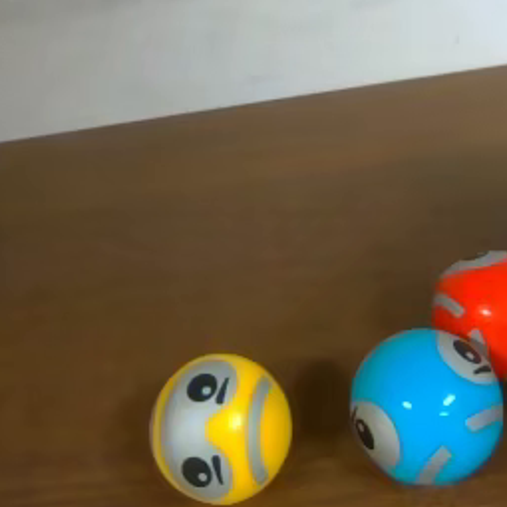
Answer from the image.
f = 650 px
Q1. In a top-bottom mirrored copy of this photo, which side shows the blue ball near (x=424, y=408), right or left?
A1. right

Q2. Relative to the orange ball near (x=500, y=305), is steering to the right a move toward or away from it?
A2. toward

Q3. Which vertical rule-of-thirds line is the orange ball near (x=500, y=305) farther from: left or right?
A3. left

